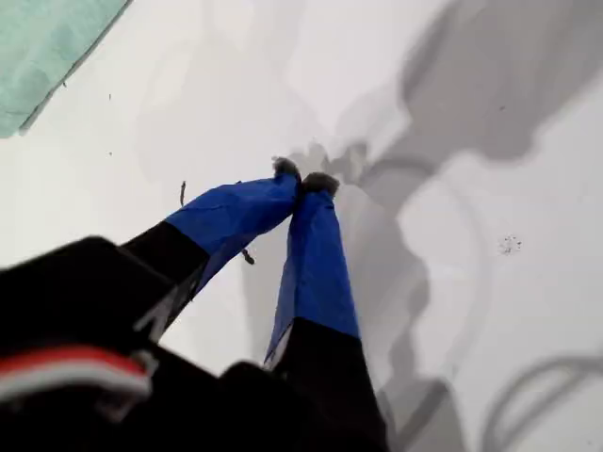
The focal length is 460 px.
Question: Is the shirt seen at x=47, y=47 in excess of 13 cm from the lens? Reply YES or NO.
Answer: YES

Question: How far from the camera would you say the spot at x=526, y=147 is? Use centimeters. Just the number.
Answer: 16.9

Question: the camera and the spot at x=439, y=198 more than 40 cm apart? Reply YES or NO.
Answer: NO

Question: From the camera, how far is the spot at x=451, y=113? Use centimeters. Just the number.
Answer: 17.8

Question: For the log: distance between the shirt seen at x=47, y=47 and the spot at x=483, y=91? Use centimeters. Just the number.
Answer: 23.9

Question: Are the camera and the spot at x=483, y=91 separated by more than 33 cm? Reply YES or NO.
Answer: NO

